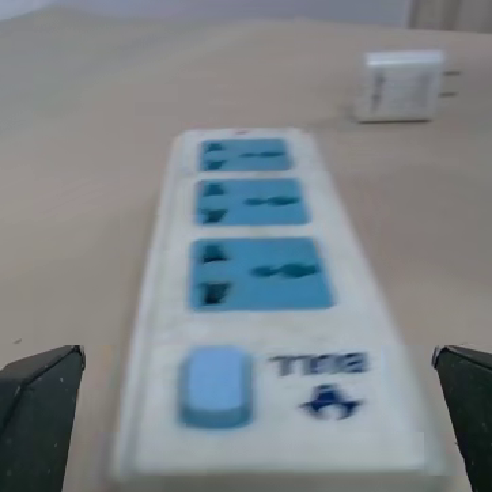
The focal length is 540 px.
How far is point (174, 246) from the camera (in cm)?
14.1
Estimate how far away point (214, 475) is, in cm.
8.5
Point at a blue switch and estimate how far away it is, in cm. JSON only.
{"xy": [216, 389], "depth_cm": 9.4}
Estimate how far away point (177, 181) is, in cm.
17.9
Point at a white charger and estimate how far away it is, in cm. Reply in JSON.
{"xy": [397, 84], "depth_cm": 29.6}
